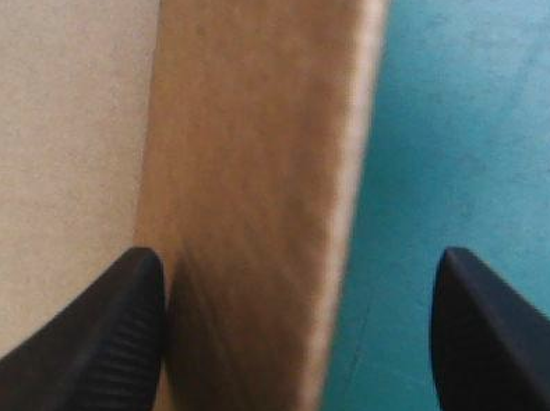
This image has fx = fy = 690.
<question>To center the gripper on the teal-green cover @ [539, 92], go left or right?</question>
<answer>Right</answer>
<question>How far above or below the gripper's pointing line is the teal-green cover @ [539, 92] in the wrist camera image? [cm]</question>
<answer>Up by 2.0 cm</answer>
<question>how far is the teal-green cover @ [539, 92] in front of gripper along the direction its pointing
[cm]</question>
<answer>Approximately 5.5 cm</answer>
